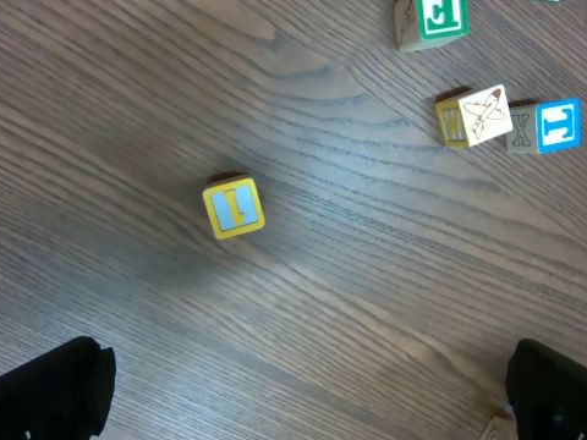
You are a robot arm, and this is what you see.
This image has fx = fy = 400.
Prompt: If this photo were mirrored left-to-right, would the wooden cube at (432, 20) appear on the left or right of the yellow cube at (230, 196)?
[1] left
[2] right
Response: [1]

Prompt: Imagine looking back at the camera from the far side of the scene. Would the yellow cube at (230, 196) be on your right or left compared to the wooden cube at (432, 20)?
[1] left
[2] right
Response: [2]

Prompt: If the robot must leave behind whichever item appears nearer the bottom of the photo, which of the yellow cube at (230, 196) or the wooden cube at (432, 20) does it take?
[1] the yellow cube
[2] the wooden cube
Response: [2]

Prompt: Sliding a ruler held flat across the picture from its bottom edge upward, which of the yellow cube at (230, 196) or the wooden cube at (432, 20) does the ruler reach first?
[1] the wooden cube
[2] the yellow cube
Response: [2]

